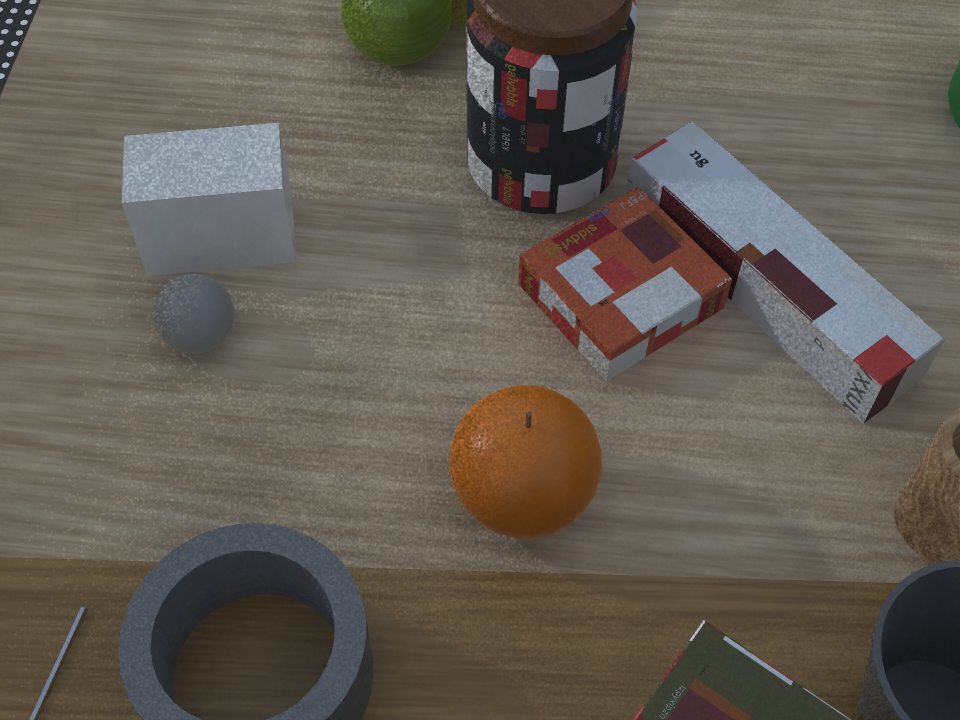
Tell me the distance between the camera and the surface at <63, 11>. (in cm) approx. 81.2 cm
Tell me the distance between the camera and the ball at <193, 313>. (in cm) approx. 64.1 cm
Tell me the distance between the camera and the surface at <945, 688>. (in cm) approx. 57.1 cm
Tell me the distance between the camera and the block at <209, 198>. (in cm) approx. 65.3 cm
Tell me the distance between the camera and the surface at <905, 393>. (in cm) approx. 66.1 cm
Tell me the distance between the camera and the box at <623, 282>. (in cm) approx. 66.4 cm
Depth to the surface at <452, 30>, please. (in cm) approx. 80.4 cm
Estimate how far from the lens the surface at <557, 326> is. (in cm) approx. 68.0 cm
